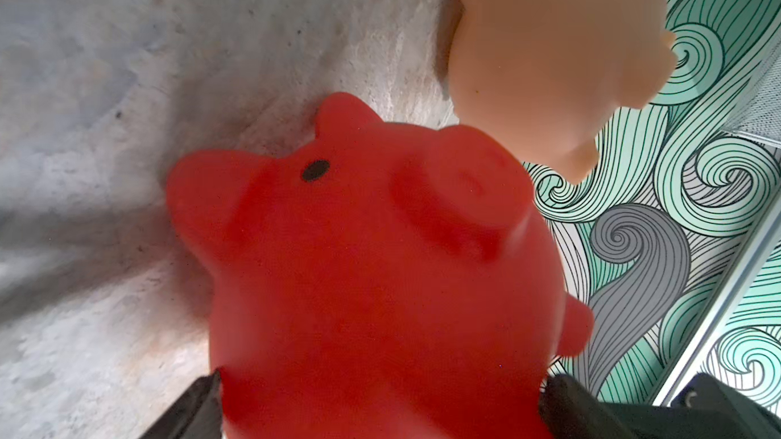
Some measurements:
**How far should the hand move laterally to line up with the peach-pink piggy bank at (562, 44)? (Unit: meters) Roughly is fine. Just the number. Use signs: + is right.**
+0.09

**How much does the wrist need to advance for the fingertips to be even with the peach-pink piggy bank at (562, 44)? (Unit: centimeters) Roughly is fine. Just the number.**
12

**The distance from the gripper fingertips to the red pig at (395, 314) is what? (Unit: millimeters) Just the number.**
27

